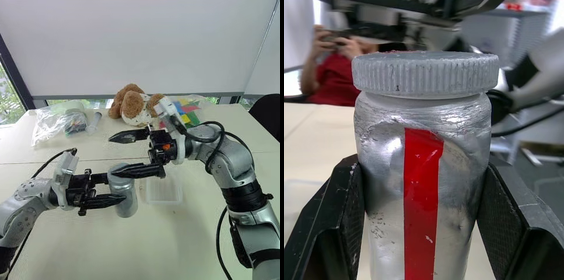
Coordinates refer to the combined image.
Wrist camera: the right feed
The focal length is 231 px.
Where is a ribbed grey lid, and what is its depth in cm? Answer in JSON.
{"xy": [425, 73], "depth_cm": 6.1}
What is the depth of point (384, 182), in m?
0.08
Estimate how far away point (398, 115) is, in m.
0.07
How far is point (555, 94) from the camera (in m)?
0.28
